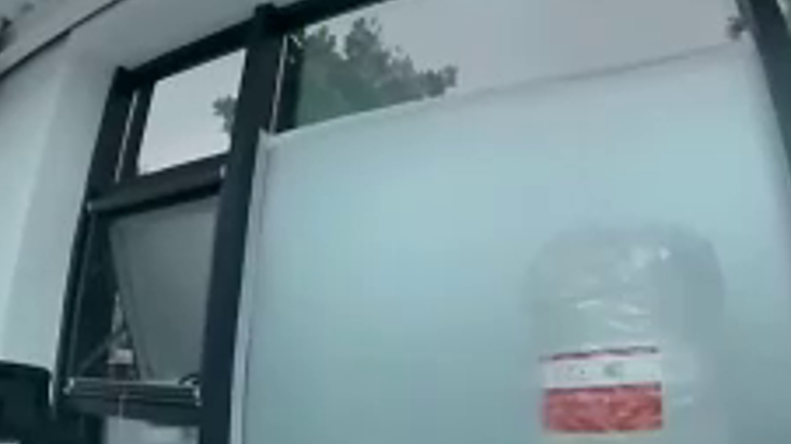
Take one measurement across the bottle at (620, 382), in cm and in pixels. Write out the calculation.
Real size ≈ 22.8 cm
Endpoints: (537, 382), (719, 382)
Size in the image = 719 - 537 = 182 px
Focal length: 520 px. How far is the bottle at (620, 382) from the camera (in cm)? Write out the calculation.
Depth = focal length × real size / size in the image = 520 × 22.8 / 182 = 65.1 cm
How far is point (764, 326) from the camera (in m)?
1.102
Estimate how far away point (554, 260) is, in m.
0.702
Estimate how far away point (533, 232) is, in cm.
135.8
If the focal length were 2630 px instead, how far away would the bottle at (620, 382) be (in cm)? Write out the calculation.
Depth = focal length × real size / size in the image = 2630 × 22.8 / 182 = 329.5 cm
